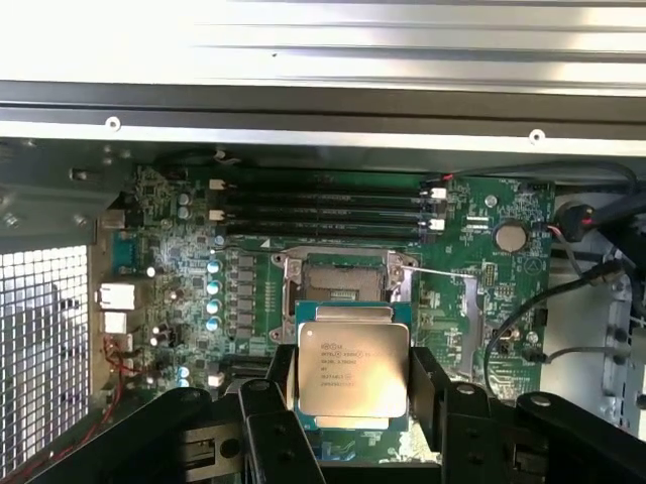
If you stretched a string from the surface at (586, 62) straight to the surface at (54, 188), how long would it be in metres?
0.22 m
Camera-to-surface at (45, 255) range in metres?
0.22 m
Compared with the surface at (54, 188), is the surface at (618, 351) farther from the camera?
yes
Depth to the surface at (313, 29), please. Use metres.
0.12 m
